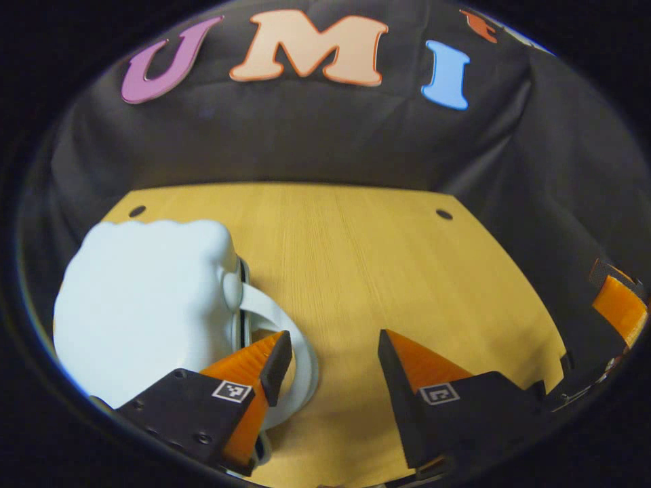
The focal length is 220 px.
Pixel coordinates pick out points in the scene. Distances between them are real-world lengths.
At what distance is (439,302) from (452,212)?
36.1 centimetres

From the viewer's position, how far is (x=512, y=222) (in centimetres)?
54.6

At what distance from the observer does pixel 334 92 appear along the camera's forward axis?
35.5 centimetres

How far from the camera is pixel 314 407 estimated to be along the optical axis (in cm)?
17.9

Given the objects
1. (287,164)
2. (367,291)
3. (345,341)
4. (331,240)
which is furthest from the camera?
(287,164)

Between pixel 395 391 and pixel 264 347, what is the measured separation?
78mm

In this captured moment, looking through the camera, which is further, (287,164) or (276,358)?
(287,164)

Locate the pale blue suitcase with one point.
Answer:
(143, 305)

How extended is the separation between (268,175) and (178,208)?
0.242 metres

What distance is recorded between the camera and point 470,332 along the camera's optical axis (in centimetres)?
26.1

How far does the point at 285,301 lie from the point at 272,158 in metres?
0.378

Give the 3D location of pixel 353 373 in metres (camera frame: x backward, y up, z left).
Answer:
(-0.217, -0.177, -0.031)

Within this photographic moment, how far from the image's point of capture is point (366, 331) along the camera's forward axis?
0.867ft

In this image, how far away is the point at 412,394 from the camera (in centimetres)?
6.1

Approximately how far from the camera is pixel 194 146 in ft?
1.308

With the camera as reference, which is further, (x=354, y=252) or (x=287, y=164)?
(x=287, y=164)

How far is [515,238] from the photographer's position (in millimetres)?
584

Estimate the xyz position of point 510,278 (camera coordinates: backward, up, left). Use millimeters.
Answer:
(-357, -90, -420)
